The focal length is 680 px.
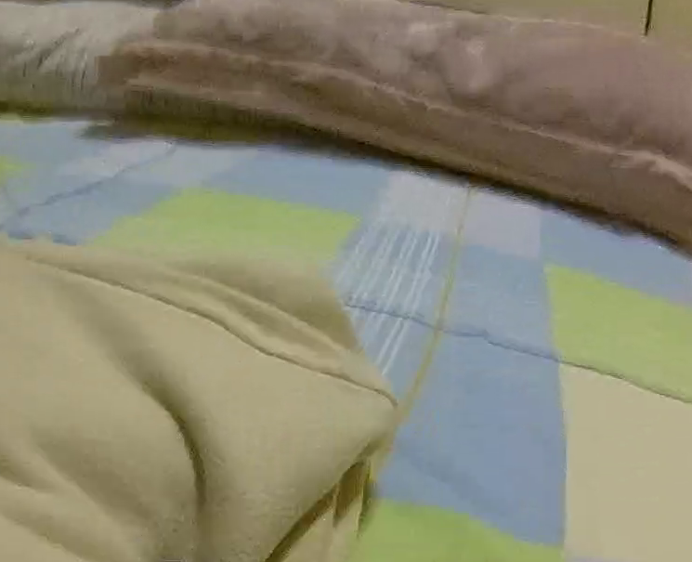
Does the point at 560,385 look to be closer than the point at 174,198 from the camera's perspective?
Yes

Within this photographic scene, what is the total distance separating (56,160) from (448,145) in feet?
1.241

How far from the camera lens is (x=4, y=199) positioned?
488mm

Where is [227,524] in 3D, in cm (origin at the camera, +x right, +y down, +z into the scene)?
(-2.3, 4.8, 13.0)

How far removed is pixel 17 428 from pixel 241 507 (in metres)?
0.051

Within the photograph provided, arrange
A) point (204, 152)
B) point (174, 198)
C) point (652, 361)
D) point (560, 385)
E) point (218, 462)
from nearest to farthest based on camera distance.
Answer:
point (218, 462), point (560, 385), point (652, 361), point (174, 198), point (204, 152)

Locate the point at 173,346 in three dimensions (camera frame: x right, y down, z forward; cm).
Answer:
(-4.1, 1.5, 16.0)

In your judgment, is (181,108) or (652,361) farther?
(181,108)

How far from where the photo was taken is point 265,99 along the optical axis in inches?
27.51

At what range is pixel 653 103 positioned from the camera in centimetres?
66.0

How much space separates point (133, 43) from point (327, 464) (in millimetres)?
682

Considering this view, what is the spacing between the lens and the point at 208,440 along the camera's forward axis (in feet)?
0.462

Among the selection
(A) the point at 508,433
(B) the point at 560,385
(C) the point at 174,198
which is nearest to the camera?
(A) the point at 508,433

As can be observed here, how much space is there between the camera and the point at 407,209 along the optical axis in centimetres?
57.4

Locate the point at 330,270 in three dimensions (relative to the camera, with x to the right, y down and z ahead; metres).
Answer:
(-0.009, -0.006, 0.420)

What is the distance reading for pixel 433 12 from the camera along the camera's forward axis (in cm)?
76.4

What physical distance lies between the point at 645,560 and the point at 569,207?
1.720 ft

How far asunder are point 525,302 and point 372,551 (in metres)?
0.272

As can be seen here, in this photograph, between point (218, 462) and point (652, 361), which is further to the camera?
point (652, 361)

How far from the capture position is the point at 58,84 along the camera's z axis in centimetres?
78.8

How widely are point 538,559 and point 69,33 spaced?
84.3 centimetres

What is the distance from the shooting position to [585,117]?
650 mm

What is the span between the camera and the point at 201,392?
0.150 m
